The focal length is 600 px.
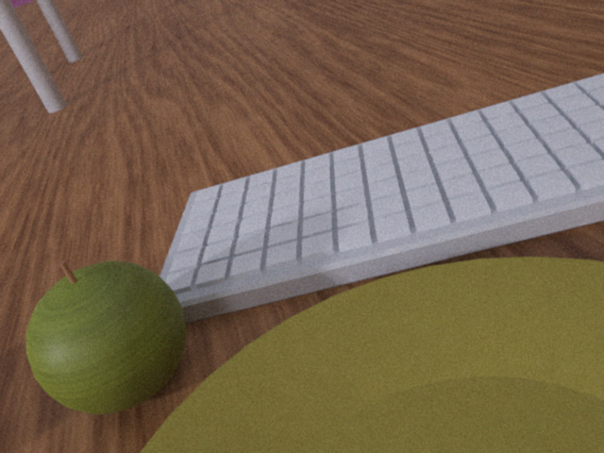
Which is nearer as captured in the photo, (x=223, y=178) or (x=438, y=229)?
(x=438, y=229)

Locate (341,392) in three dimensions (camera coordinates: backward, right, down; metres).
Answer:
(-0.225, 0.015, 0.063)

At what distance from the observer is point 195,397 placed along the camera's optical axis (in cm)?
23.3

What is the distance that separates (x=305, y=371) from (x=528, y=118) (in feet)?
0.662

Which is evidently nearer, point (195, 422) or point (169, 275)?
point (195, 422)

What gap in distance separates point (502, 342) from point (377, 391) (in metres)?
0.050

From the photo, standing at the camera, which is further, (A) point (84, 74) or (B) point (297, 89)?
(A) point (84, 74)

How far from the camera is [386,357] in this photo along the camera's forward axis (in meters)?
0.231

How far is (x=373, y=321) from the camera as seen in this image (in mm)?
243

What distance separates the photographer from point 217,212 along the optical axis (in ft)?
1.195

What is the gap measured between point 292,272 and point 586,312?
13.2cm

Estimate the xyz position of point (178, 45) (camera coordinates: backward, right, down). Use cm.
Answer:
(-95.2, -19.7, -28.9)

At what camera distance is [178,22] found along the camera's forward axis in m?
1.156

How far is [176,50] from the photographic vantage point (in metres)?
0.927

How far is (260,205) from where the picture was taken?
35.4 cm

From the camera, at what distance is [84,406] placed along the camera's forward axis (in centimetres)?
24.2

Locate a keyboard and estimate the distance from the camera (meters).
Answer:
(394, 203), 0.307 meters

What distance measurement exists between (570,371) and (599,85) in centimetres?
20.8
